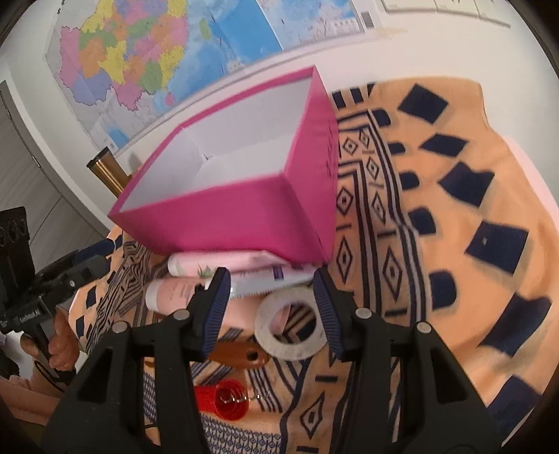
[request] So how far away from us is the spot at (86, 229) in this picture?
[reply] approximately 1.066 m
[request] So how far away from us is the spot at (283, 326) in this picture?
[reply] approximately 0.156 m
[request] So how far away from us is the spot at (334, 359) in this picture?
[reply] approximately 0.124 m
